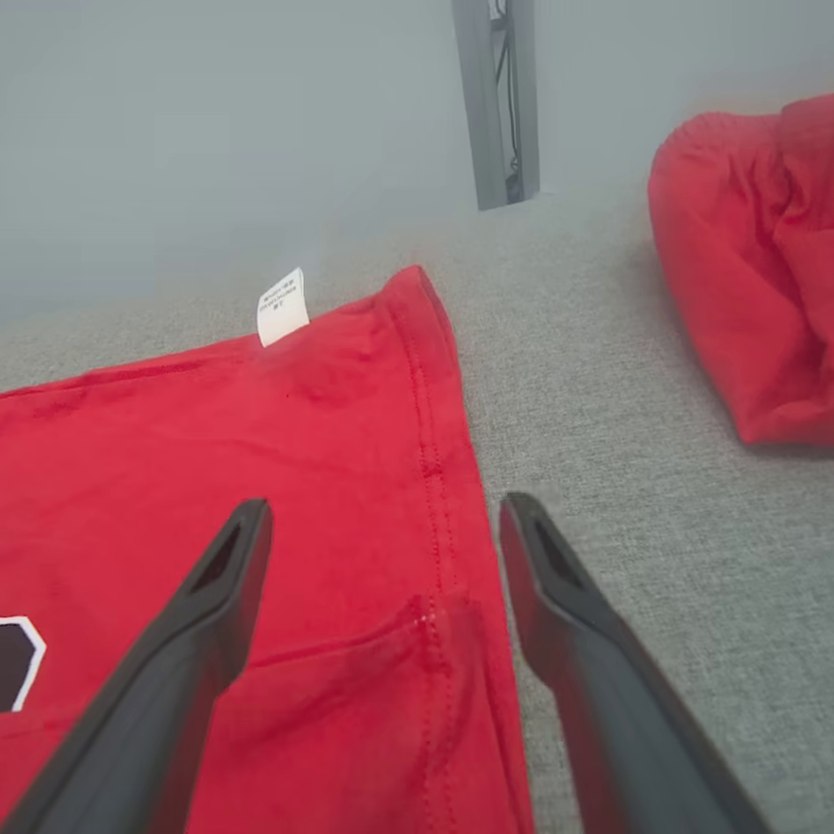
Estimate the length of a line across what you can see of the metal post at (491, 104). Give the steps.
Physical size ≈ 7.1 cm
Edge pixels: (464, 105), (536, 103)
Size in pixels = √((536 − 464)² + (105 − 103)²) = 72 px
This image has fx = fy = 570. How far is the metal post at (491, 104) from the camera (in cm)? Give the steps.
Depth = focal length × physical size / size in pixels = 570 × 7.1 / 72 = 56.2 cm
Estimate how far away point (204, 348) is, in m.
0.28
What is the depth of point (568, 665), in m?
0.08
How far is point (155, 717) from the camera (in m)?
0.07
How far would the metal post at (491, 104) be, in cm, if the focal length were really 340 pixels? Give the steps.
Depth = focal length × physical size / size in pixels = 340 × 7.1 / 72 = 33.5 cm
